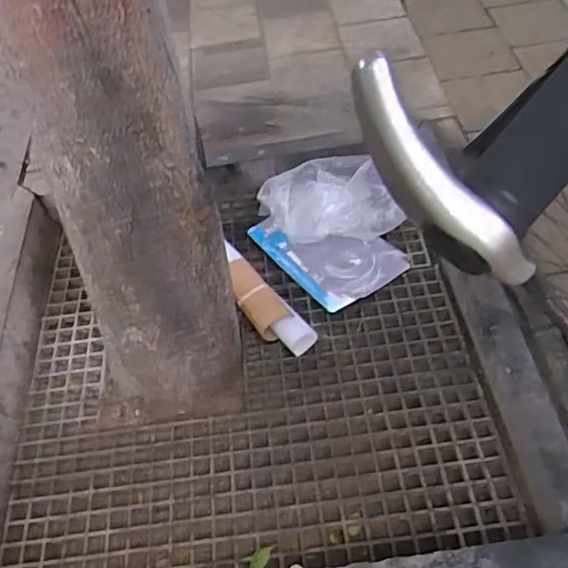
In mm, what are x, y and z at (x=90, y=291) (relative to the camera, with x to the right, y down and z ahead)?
(-338, 14, 1027)

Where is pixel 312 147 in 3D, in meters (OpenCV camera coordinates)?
(0.077, -0.363, 1.561)

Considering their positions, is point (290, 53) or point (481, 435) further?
point (290, 53)

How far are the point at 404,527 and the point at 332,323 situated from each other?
0.46m

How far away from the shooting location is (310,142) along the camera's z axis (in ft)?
5.19

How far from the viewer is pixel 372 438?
1.15 m

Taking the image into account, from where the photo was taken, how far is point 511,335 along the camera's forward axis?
1.12 metres

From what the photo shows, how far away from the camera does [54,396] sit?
128.0 centimetres

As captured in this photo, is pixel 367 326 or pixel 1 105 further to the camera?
pixel 1 105

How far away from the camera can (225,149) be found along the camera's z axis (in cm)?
161.3

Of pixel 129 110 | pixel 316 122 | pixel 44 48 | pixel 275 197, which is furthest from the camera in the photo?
pixel 316 122

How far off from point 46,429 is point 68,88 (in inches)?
30.82

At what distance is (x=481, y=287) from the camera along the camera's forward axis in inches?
47.55

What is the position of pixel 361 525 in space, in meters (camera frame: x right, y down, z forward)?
(0.139, 0.433, 1.052)

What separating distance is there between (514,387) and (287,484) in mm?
462

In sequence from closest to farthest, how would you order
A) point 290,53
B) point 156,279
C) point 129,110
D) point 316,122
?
point 129,110, point 156,279, point 316,122, point 290,53

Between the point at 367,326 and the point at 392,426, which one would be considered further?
the point at 367,326

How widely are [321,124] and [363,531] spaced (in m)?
1.08

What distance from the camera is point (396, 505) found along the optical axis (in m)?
1.07

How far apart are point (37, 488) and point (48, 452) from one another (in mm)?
72

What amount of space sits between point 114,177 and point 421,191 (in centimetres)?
72.6

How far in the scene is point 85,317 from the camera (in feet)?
4.61

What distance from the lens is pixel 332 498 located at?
1.09 meters
